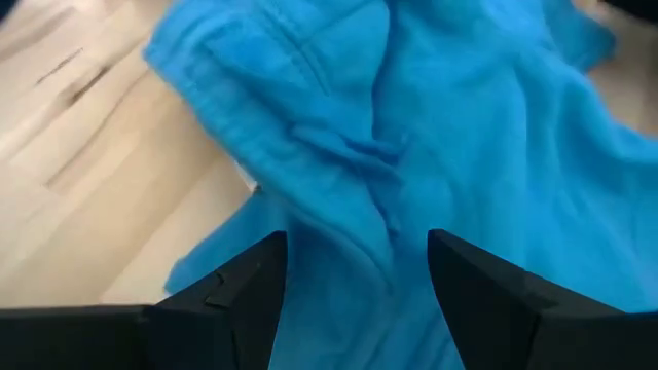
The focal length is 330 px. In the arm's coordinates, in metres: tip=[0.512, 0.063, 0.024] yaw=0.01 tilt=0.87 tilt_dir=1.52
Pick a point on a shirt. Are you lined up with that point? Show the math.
Shirt: pixel (350, 206)
Going straight down, the gripper lands at: (361, 246)
Gap right in the image ≈ -0.005 m
Gap up in the image ≈ 0.010 m
Image right, in the arm's axes = (cos(yaw), sin(yaw)) = (cos(0.01), sin(0.01)) = (1.000, 0.010)
Image up, in the arm's axes = (-sin(yaw), cos(yaw)) = (-0.010, 1.000)
Move = gap right * image right + gap up * image up = -0.005 * (1.000, 0.010) + 0.010 * (-0.010, 1.000) = (-0.005, 0.010) m
New position = tip + move = (0.512, 0.063) + (-0.005, 0.010) = (0.507, 0.073) m
Length of the move = sqrt((-0.005)^2 + 0.010^2) = 0.011 m
Lined up (within 0.02 m)? 0.011 < 0.02, so yes
